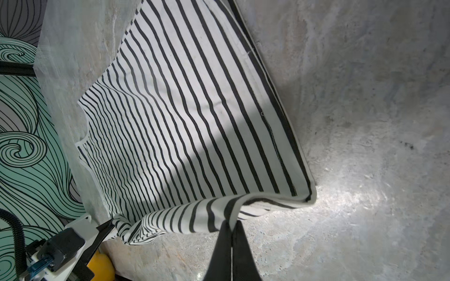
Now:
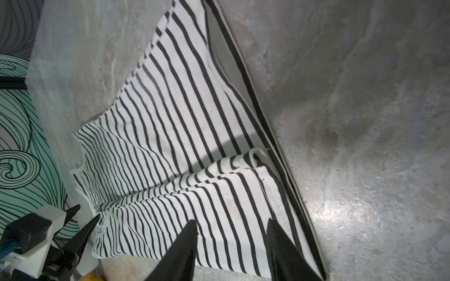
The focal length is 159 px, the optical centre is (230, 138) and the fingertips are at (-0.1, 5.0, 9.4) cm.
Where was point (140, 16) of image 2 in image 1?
out of view
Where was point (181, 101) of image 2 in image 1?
[175, 37]
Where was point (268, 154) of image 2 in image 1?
[249, 59]
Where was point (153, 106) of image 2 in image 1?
[150, 50]
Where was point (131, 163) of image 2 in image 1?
[131, 116]
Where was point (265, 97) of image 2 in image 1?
[246, 6]
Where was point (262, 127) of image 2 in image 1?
[244, 35]
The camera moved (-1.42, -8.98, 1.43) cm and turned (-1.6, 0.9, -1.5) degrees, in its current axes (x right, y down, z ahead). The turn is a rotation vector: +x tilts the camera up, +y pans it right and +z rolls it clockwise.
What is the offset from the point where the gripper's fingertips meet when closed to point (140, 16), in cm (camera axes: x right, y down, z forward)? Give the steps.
Same point in image 1: out of view, so can't triangulate
Depth by eye ~ 19.2 cm
Right of the camera ~ -11.0 cm
Down from the camera ~ -13.9 cm
Offset = (right, down, depth) - fingertips = (-11.0, -13.9, 19.2) - (-0.1, 5.0, 9.4) = (-10.9, -18.9, 9.8) cm
Between the fingers? no
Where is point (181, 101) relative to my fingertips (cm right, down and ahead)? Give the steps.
Same point in image 1: (175, 37)
Lens distortion: small
Corrected for the turn = (175, 37) rotated by (1.6, -0.9, 1.5) degrees = (174, 29)
Shift in y = 29 - 101 = -72 px
Pixels from centre = 29 - 138 = -109 px
Depth = (focal length * move down - pixels from centre * move ahead) / shift = (159 * (-8.98) - (-109) * 1.43) / (-72) = (-1427.82 - (-155.87)) / (-72) = -1271.95 / (-72) = 17.7 cm
Right of the camera ~ -5.4 cm
Down from the camera ~ -3.8 cm
Offset = (right, down, depth) - fingertips = (-5.4, -3.8, 17.7) - (-0.1, 5.0, 9.4) = (-5.3, -8.8, 8.3) cm
Between the fingers? no
